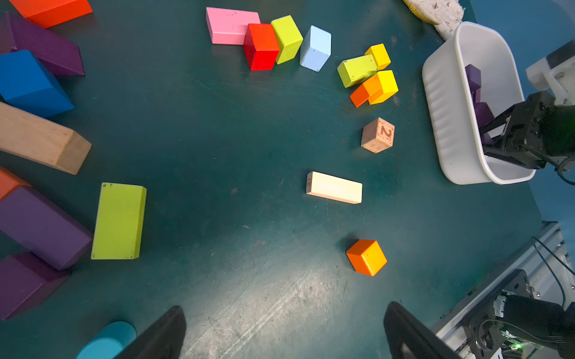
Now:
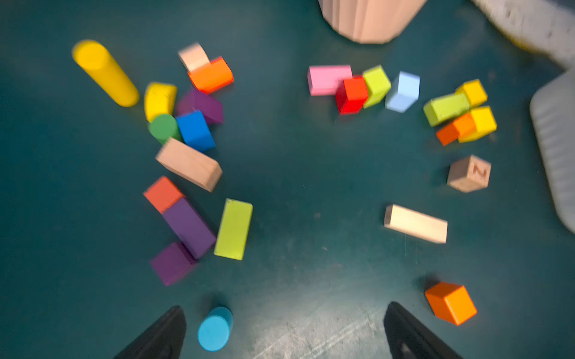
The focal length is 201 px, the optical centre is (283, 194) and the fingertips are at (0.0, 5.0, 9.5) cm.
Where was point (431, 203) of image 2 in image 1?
[349, 167]
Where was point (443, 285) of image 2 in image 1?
[360, 243]
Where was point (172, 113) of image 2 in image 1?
out of view
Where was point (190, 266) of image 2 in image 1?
[49, 283]
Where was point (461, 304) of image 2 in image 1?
[374, 257]
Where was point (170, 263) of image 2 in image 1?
[9, 287]
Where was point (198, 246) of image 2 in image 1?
[61, 252]
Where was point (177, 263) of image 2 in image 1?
[21, 284]
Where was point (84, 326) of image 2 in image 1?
out of view
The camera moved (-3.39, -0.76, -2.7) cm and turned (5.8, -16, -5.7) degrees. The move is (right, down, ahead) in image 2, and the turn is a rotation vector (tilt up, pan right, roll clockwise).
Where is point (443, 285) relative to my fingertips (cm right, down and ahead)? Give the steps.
Match in image 1: (360, 243)
Lens distortion: small
With the camera's turn undone = (360, 243) rotated by (-5.8, 16, 5.7) degrees = (431, 288)
Shift in x = 431 - 443 = -12 px
Pixels from centre = 431 - 283 = 148 px
Depth = (focal length * move right - pixels from centre * move ahead) / shift = (201 * (-3.39) - 148 * (-2.7)) / (-12) = (-681.39 - (-399.6)) / (-12) = -281.79 / (-12) = 23.5 cm
Right of the camera ≈ 18.8 cm
Down from the camera ≈ 9.9 cm
From the fingertips = (right, down, depth) - fingertips = (18.8, 9.9, 23.5) - (0.0, 5.0, 9.5) = (18.8, 4.9, 14.0) cm
Is that point where the fingertips would close? no
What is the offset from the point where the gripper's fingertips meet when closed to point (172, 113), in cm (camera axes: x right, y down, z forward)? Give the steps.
Match in image 1: out of view, so can't triangulate
Estimated depth ≈ 26.0 cm
Right of the camera ≈ -14.4 cm
Down from the camera ≈ -9.9 cm
From the fingertips = (right, down, depth) - fingertips = (-14.4, -9.9, 26.0) - (0.0, 5.0, 9.5) = (-14.4, -14.9, 16.5) cm
Is that point where the fingertips would close? no
